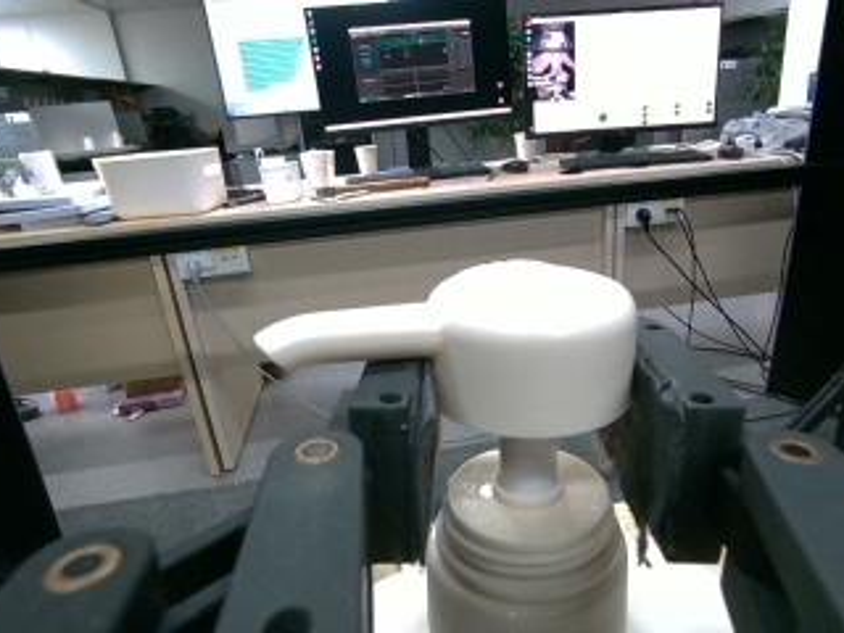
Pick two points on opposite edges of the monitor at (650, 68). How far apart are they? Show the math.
True span ≈ 60.1 cm
Opposite edges: (526, 74), (718, 65)
Span in the image = √((718 − 526)² + (74 − 65)²) = 192 px
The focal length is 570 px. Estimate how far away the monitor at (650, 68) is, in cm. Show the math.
Depth = focal length × true span ÷ span in the image = 570 × 60.1 ÷ 192 = 178.4 cm
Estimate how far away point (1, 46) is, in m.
4.271
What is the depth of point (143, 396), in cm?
201.9
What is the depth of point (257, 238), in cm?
96.0
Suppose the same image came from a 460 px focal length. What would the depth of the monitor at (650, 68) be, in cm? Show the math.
Depth = focal length × true span ÷ span in the image = 460 × 60.1 ÷ 192 = 144.0 cm
